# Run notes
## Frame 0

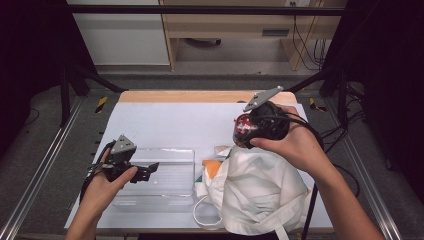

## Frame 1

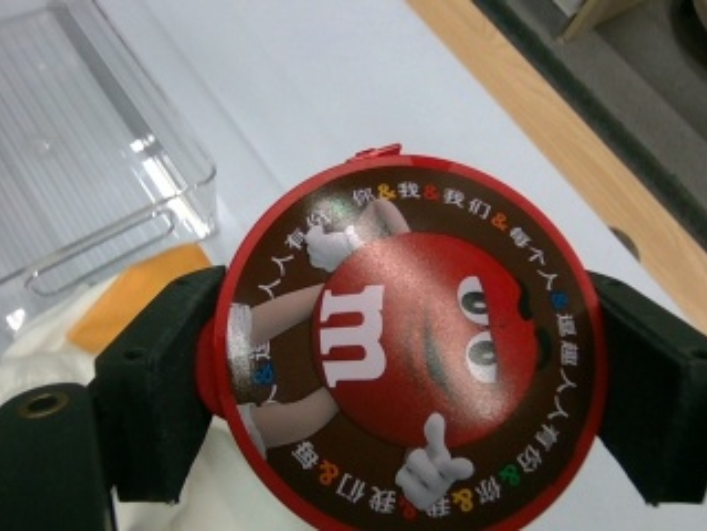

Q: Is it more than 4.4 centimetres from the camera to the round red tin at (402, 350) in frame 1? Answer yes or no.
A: Yes
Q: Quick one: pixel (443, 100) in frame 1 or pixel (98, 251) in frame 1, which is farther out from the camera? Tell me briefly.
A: That's pixel (443, 100) in frame 1.
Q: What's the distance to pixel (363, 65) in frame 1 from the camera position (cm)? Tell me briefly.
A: The camera is 43.8 centimetres from pixel (363, 65) in frame 1.
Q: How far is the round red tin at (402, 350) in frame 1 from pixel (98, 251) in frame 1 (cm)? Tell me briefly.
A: Just about 31.0 centimetres.
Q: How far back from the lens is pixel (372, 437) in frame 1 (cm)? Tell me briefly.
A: It's roughly 7.3 centimetres from the lens.
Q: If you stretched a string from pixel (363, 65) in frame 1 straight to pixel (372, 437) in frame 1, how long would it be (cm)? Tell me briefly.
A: Straight line: 42.1 centimetres.
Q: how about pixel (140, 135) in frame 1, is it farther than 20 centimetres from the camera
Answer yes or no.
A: Yes
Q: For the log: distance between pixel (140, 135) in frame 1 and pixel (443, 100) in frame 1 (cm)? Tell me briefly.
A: My estimate is 26.2 centimetres.
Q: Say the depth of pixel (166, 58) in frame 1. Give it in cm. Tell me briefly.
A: Roughly 39.8 centimetres from the viewpoint.
